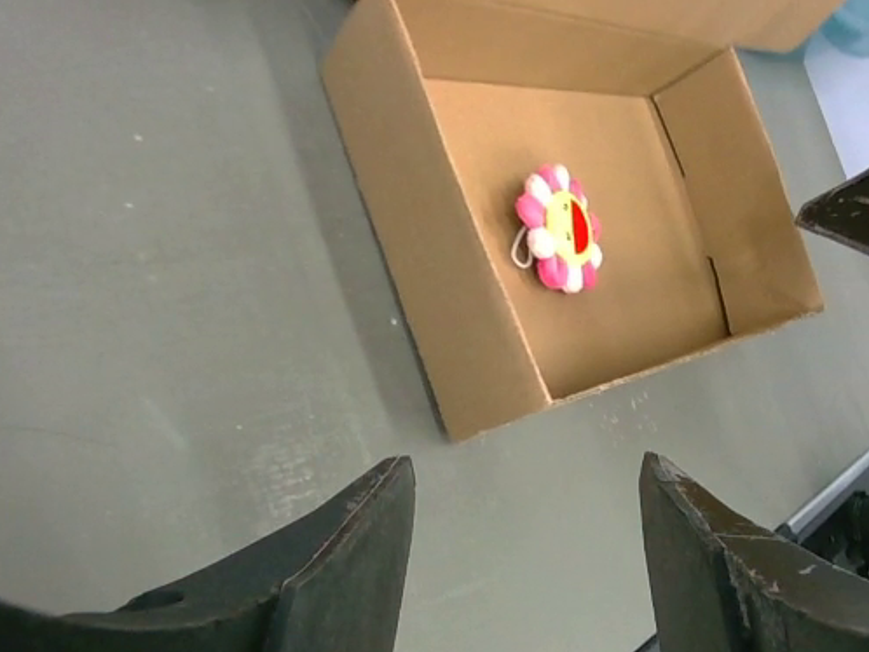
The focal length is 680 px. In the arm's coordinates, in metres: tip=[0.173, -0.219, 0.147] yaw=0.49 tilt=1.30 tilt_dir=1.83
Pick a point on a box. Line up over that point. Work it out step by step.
Box: at (470, 77)
Spot straight below the gripper: (292, 536)
Gap right in the image ≈ 0.061 m
Gap up in the image ≈ 0.243 m
Image right, in the arm's axes = (cos(yaw), sin(yaw)) = (cos(0.49), sin(0.49)) = (0.882, 0.471)
Image up, in the arm's axes = (-sin(yaw), cos(yaw)) = (-0.471, 0.882)
Move = gap right × image right + gap up × image up = 0.061 × (0.882, 0.471) + 0.243 × (-0.471, 0.882) = (-0.061, 0.243) m
Target = tip + move = (0.173, -0.219) + (-0.061, 0.243) = (0.112, 0.024) m
Length of the move = √((-0.061)² + 0.243²) = 0.251 m
Lined up before the move (within 0.02 m)? 0.251 ≥ 0.02, so no
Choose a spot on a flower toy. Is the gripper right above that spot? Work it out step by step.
Flower toy: at (552, 208)
Spot straight below the gripper: (292, 536)
Gap right in the image ≈ 0.104 m
Gap up in the image ≈ 0.170 m
Image right, in the arm's axes = (cos(yaw), sin(yaw)) = (cos(0.49), sin(0.49)) = (0.882, 0.471)
Image up, in the arm's axes = (-sin(yaw), cos(yaw)) = (-0.471, 0.882)
Move = gap right × image right + gap up × image up = 0.104 × (0.882, 0.471) + 0.170 × (-0.471, 0.882) = (0.012, 0.199) m
Target = tip + move = (0.173, -0.219) + (0.012, 0.199) = (0.185, -0.020) m
Length of the move = √(0.012² + 0.199²) = 0.199 m
Lined up (within 0.02 m)? 0.199 ≥ 0.02, so no
